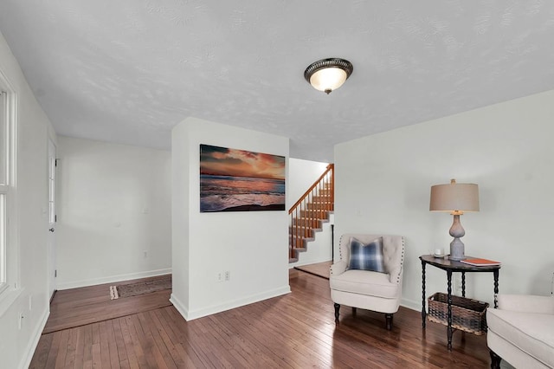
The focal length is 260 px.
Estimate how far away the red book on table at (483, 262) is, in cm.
242.1
